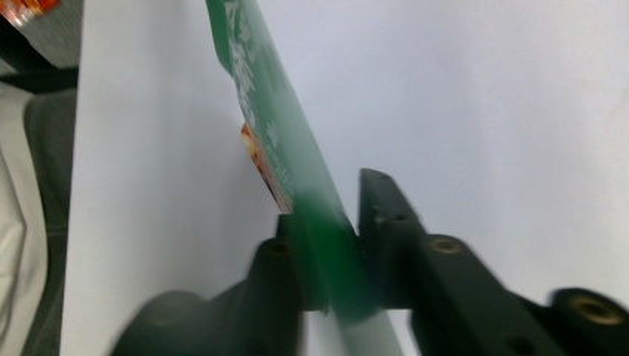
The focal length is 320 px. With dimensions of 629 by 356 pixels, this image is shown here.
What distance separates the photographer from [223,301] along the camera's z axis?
0.06 metres

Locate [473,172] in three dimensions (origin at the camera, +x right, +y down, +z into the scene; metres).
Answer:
(0.131, -0.004, 0.263)

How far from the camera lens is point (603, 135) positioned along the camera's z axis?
0.879ft

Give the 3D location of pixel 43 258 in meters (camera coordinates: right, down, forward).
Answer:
(-0.298, 0.090, 0.353)

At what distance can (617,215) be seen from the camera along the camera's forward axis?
0.26 meters

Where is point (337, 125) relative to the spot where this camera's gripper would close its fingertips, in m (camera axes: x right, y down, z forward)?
(0.011, -0.050, 0.156)

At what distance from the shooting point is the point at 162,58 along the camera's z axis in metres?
0.28

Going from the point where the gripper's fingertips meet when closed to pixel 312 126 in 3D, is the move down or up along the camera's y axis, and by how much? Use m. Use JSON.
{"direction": "up", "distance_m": 0.049}

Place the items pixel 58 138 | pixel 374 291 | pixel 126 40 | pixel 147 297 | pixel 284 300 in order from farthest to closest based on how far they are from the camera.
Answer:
pixel 58 138
pixel 126 40
pixel 147 297
pixel 374 291
pixel 284 300

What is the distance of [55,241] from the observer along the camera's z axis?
0.37m

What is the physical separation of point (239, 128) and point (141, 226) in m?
0.11

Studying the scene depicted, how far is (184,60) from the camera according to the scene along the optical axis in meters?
0.28

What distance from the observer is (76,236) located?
25.7 cm

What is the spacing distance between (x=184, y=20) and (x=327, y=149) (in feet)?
0.56

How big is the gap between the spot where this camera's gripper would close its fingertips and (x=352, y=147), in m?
0.16

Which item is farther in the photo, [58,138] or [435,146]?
[58,138]

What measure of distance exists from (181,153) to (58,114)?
239 mm

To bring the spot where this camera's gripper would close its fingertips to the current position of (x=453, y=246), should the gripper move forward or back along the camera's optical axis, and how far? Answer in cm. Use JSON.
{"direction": "back", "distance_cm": 4.1}

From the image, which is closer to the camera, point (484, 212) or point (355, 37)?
point (484, 212)

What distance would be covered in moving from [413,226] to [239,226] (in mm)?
199

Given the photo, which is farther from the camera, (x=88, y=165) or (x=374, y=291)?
(x=88, y=165)

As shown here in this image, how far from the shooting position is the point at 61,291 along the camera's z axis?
35.8cm

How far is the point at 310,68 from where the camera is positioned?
275 millimetres

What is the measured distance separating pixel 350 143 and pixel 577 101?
0.647 feet

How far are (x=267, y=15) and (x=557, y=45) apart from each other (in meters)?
0.25

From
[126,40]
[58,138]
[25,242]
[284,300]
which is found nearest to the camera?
[284,300]

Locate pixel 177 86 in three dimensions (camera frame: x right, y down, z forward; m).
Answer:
(-0.116, -0.077, 0.272)
